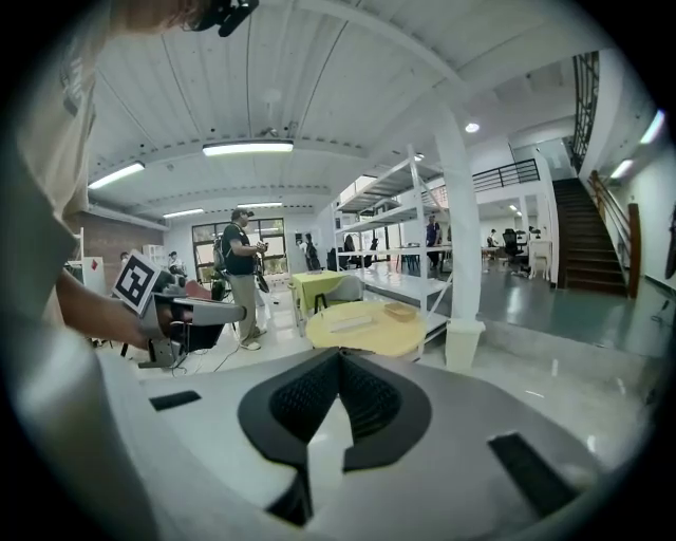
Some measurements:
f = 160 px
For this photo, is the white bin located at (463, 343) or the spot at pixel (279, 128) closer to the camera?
white bin located at (463, 343)
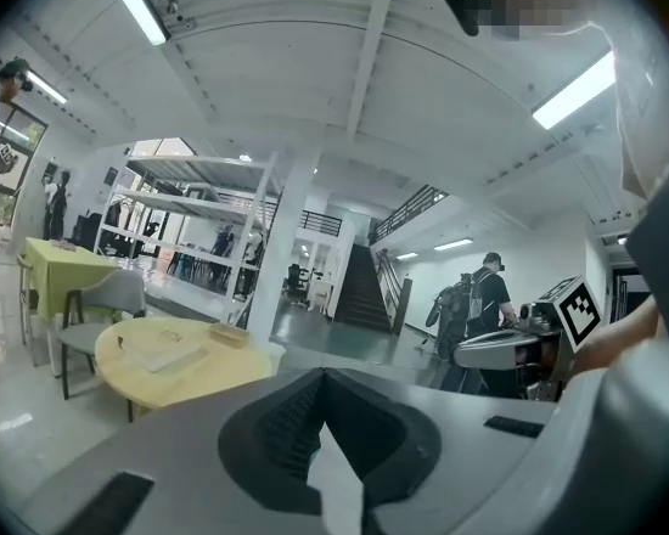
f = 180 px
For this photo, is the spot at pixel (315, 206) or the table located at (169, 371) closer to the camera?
table located at (169, 371)
